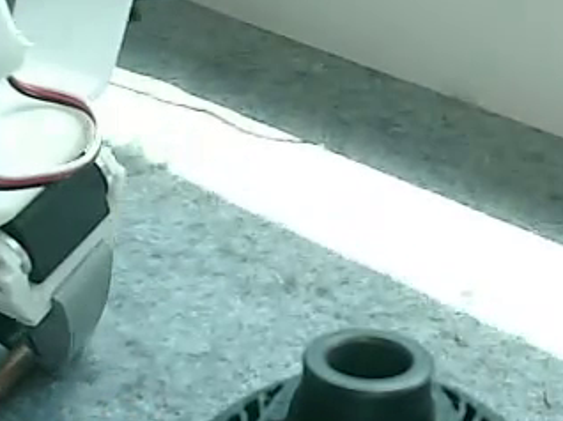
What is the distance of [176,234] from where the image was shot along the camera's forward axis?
0.359 meters

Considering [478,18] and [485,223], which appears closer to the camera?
[485,223]

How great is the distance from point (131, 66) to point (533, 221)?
253 mm

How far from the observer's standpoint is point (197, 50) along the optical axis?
20.55 inches

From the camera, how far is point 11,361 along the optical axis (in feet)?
0.917

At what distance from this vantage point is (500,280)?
348 millimetres

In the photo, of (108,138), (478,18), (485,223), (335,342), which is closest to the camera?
(335,342)

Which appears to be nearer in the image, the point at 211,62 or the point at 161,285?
the point at 161,285

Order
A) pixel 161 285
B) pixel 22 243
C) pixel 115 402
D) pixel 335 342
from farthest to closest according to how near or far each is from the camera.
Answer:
pixel 161 285 > pixel 115 402 > pixel 22 243 > pixel 335 342

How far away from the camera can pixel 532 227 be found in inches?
15.17

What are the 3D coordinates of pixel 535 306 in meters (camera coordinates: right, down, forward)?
(0.110, 0.042, 0.334)

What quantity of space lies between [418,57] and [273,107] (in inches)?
4.15

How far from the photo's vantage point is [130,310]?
31.6 centimetres

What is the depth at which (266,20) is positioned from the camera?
1.849ft

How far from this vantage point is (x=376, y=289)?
337 millimetres

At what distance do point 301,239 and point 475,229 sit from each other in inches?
3.41

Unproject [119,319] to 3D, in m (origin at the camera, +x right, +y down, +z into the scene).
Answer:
(-0.060, 0.041, 0.312)

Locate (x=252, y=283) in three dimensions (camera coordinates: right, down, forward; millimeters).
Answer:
(-12, 30, 334)

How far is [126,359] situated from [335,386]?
0.195 meters

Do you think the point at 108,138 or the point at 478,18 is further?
the point at 478,18

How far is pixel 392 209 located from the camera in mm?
389

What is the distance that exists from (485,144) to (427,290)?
0.148m

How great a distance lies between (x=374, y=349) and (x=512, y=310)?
22.1 centimetres
